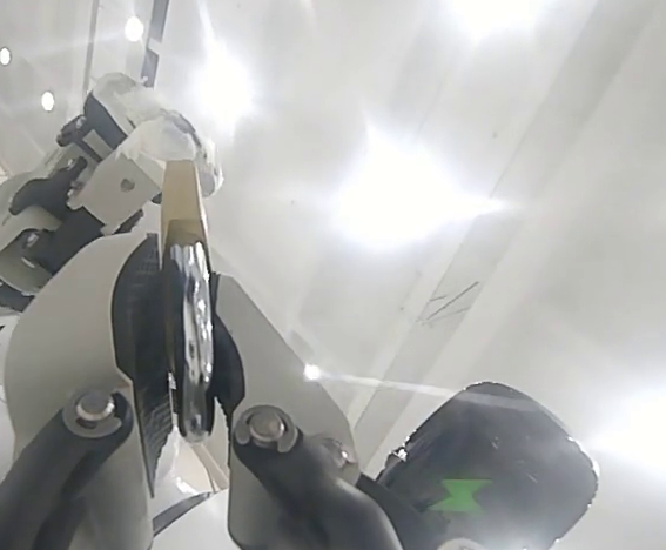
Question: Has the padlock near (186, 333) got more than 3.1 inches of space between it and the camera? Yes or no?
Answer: yes

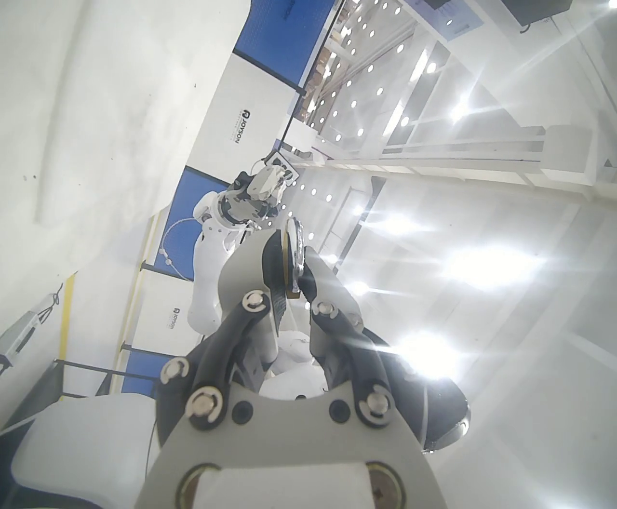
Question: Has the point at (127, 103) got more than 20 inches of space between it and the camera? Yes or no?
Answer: no

